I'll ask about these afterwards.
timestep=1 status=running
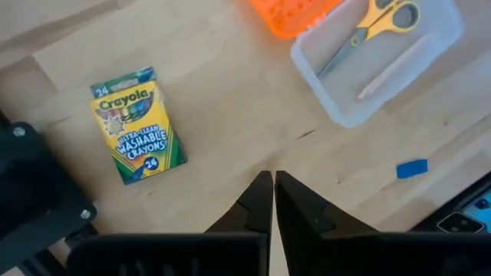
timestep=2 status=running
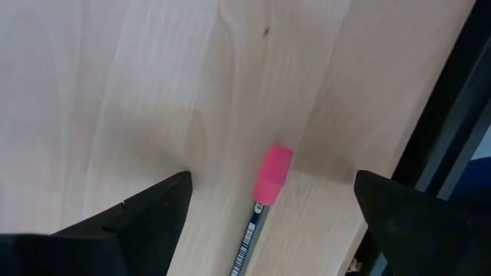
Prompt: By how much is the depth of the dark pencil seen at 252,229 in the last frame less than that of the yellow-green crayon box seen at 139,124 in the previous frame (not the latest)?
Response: 14.0cm

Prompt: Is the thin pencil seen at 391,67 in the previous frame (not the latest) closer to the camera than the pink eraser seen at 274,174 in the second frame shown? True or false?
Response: false

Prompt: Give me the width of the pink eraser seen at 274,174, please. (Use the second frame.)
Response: 1.2cm

